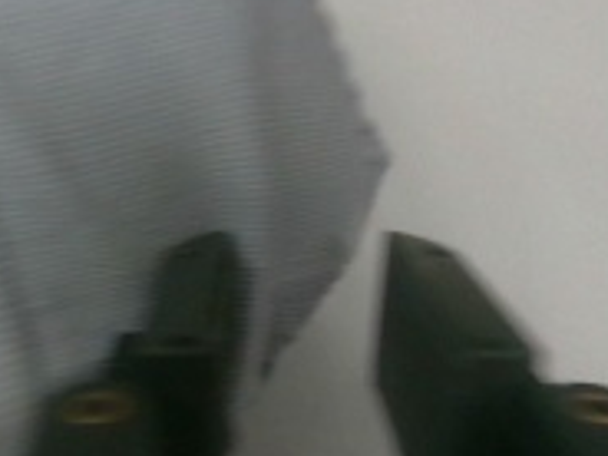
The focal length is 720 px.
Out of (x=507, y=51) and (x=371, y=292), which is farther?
(x=507, y=51)

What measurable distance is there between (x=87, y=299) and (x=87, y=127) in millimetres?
28

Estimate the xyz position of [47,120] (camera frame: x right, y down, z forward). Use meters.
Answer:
(-0.040, -0.017, 0.110)

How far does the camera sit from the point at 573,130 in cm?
22.8

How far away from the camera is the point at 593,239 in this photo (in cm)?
20.8

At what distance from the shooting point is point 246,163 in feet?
0.405

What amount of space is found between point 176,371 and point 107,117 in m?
0.055

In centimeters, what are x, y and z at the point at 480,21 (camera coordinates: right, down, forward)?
(5.8, -6.8, 24.8)

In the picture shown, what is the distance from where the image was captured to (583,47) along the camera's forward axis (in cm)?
24.7

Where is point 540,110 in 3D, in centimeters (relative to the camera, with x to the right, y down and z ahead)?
(7.2, -3.6, 23.1)

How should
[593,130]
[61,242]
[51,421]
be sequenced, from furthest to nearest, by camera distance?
[593,130] > [61,242] > [51,421]

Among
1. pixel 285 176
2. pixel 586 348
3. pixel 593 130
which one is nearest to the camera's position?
pixel 285 176

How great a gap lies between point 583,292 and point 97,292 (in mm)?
137

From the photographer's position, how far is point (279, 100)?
0.131m

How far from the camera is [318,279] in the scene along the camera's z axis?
145 millimetres

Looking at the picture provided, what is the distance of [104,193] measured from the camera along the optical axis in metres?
0.116

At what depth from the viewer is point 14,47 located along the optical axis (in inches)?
4.29

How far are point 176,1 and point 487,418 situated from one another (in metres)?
0.085

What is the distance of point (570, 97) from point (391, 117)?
0.058 meters

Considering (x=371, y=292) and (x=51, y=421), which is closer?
(x=51, y=421)

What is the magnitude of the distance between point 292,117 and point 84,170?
0.040 m

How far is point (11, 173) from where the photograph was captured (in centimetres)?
10.5

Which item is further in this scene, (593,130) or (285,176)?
(593,130)
